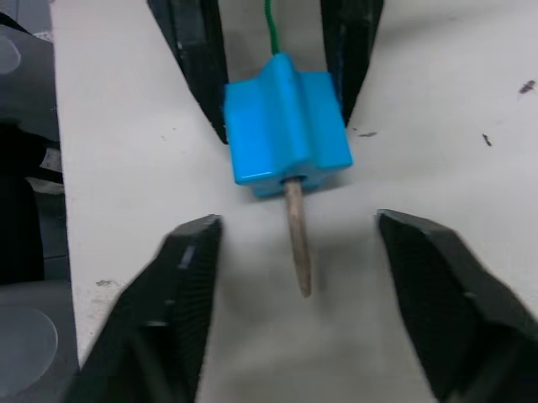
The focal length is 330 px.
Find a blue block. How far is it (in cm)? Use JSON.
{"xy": [282, 117], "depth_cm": 8.2}
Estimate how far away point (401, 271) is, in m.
0.090
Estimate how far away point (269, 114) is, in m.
0.086
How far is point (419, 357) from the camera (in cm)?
7.9
